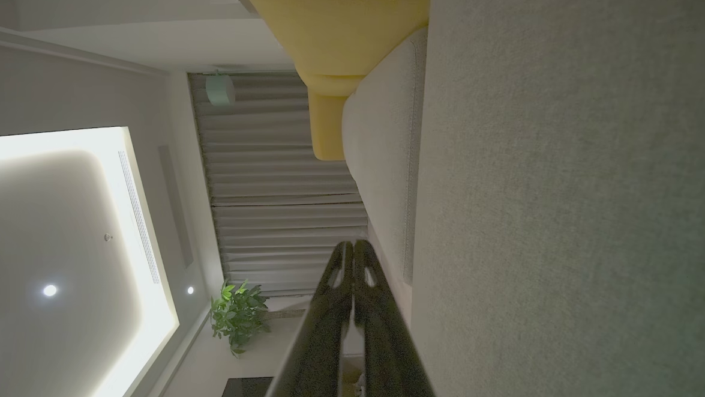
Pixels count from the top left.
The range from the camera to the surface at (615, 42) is 12 cm.
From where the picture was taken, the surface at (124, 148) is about 271 cm away.
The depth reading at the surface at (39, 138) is 189 cm.
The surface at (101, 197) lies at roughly 245 cm from the camera.
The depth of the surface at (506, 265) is 19 cm.
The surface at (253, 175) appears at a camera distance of 376 cm.
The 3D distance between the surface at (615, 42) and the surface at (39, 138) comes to 282 cm.
